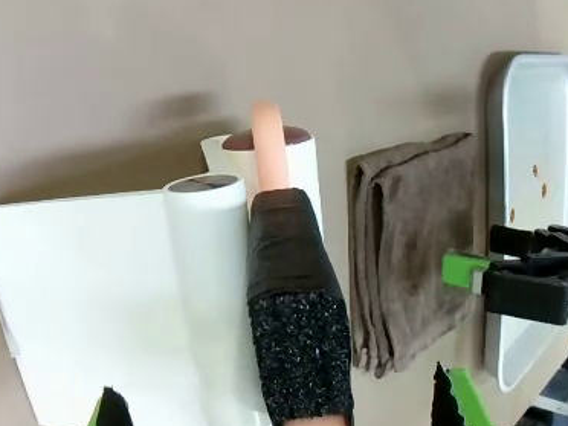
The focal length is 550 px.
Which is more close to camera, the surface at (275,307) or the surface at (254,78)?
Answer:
the surface at (275,307)
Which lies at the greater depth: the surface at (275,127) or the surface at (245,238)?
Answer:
the surface at (275,127)
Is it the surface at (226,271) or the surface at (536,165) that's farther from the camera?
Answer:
the surface at (536,165)
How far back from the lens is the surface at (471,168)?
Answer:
46.1 centimetres
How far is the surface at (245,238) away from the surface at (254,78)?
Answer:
14.4 centimetres
